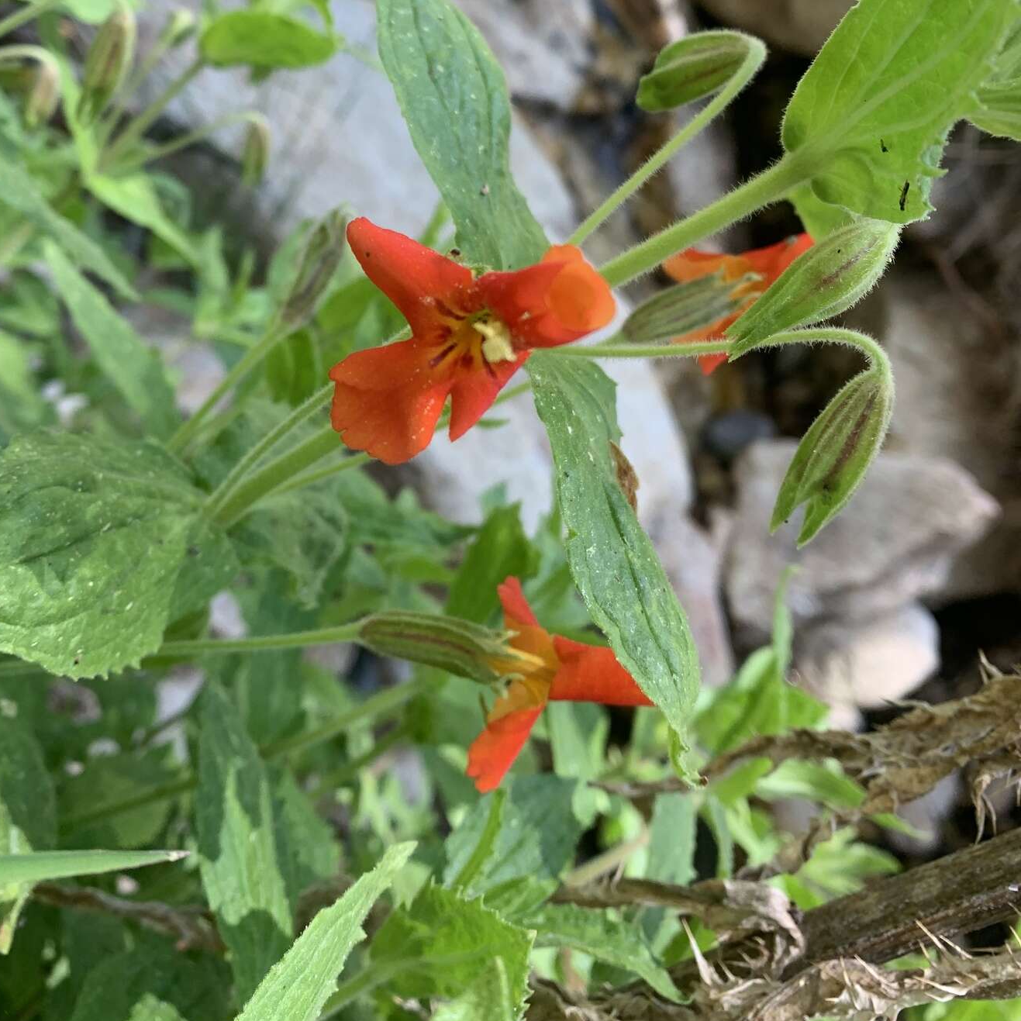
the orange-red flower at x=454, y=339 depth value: 8.4 inches.
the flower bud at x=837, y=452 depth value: 8.6 inches.
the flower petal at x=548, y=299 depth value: 7.8 inches.
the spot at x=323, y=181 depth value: 33.2 inches.
